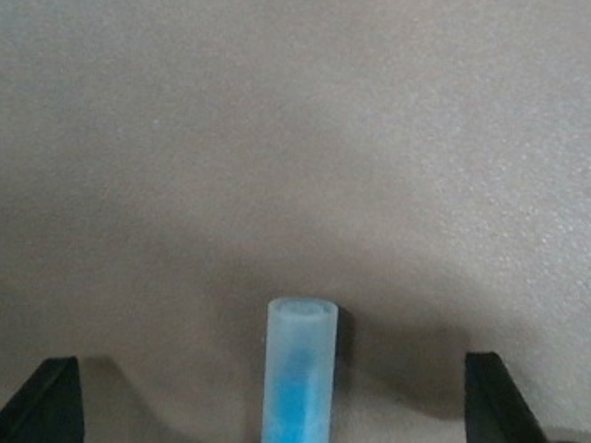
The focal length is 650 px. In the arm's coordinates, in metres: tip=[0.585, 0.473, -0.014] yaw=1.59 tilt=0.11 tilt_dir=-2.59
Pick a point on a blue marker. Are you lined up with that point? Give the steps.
Blue marker: pixel (293, 438)
Spot straight below the gripper: (274, 366)
Gap right in the picture ≈ 0.007 m
Gap up in the picture ≈ -0.006 m
Picture right, in the arm's axes = (cos(yaw), sin(yaw)) = (cos(1.59), sin(1.59)) = (-0.019, 1.000)
Picture up, in the arm's axes = (-sin(yaw), cos(yaw)) = (-1.000, -0.019)
Move = gap right · picture right + gap up · picture up = 0.007 · (-0.019, 1.000) + (-0.006) · (-1.000, -0.019) = (0.006, 0.007) m
New position = tip + move = (0.585, 0.473) + (0.006, 0.007) = (0.591, 0.480) m
Distance to move = √(0.006² + 0.007²) = 0.009 m
Lined up (within 0.02 m)? 0.009 < 0.02, so yes
